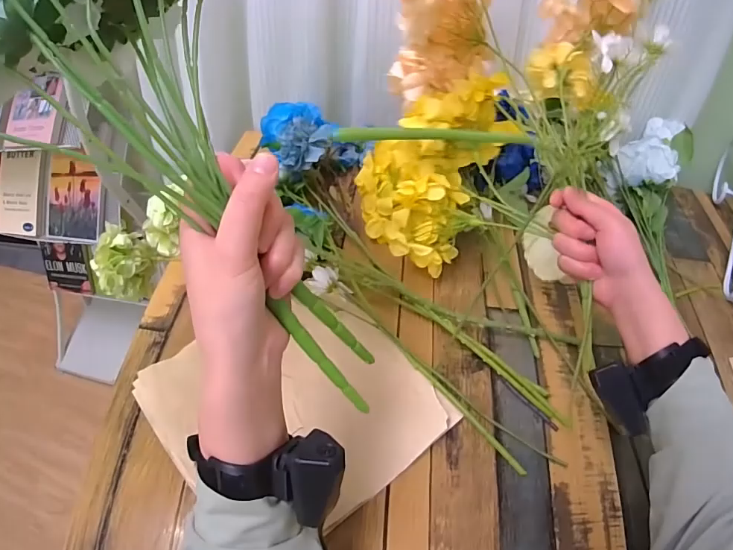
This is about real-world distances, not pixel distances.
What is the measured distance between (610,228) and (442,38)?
29.3 centimetres

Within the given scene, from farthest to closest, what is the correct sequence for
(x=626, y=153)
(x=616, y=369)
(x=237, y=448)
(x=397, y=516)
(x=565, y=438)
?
(x=626, y=153) > (x=565, y=438) > (x=397, y=516) > (x=616, y=369) > (x=237, y=448)

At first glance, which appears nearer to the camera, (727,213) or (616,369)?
(616,369)

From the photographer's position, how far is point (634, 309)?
35.2cm

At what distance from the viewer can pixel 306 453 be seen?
263mm

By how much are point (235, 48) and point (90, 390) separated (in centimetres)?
131.1

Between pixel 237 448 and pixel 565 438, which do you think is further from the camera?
pixel 565 438

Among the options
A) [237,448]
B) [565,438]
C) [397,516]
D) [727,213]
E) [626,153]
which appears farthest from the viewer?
[727,213]

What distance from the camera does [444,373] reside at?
526mm

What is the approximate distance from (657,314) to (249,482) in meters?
0.352

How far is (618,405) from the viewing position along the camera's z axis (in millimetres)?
353

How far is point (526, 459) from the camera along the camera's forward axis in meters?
0.448

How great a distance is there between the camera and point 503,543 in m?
0.384

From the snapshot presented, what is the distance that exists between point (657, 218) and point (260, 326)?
0.724m

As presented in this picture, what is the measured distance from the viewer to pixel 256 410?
0.253 meters

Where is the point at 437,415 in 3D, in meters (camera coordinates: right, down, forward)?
(0.072, 0.147, 0.463)

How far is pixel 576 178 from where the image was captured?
396 millimetres

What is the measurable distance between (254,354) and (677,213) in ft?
3.014

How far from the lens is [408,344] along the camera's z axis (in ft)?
1.821

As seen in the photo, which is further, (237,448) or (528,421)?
(528,421)

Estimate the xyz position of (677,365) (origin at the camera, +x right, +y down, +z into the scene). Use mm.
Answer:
(263, 79, 322)

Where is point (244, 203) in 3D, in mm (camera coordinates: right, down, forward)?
(-63, -36, 228)

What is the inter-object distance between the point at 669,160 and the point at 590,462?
52.8 centimetres
